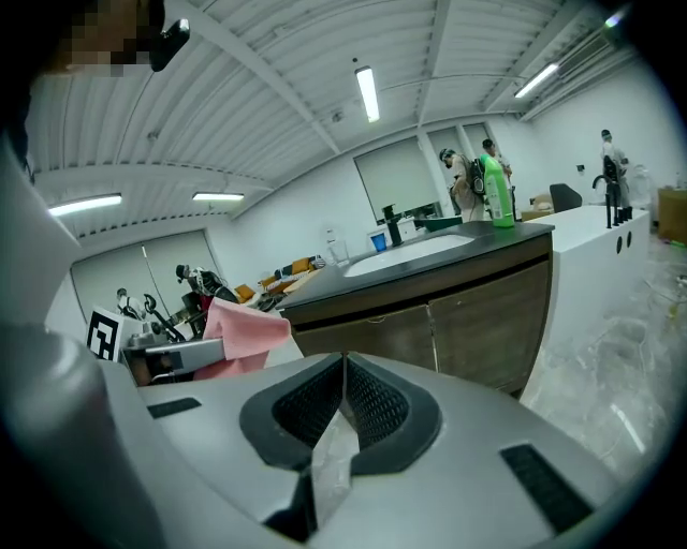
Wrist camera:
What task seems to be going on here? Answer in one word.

Cleaning

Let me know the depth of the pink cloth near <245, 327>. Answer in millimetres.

I'd say 177 mm.

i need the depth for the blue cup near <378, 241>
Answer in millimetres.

Estimated at 703 mm.

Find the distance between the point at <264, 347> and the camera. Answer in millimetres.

It's roughly 181 mm from the lens.

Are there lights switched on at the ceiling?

Yes, several long lights on the ceiling are on.

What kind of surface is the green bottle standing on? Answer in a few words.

A dark countertop by a sink

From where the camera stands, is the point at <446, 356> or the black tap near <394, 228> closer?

The point at <446, 356> sits closer.

